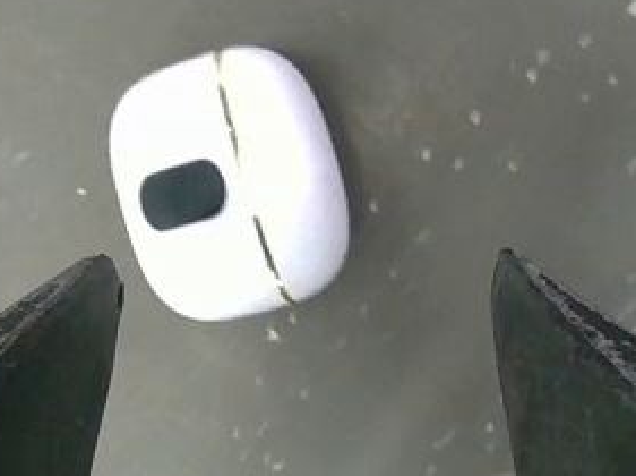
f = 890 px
The surface at (338, 164) is at a depth of 181 millimeters.
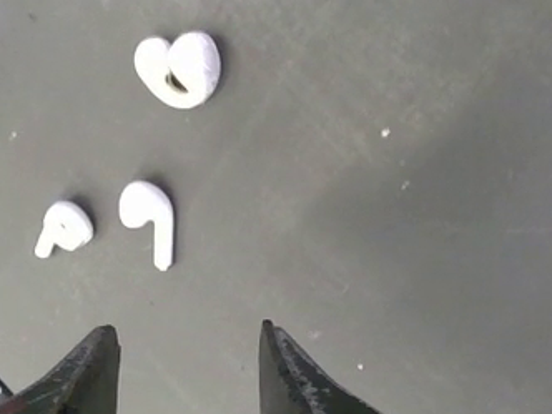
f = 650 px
The surface at (502, 384) is at a depth of 190 millimeters.
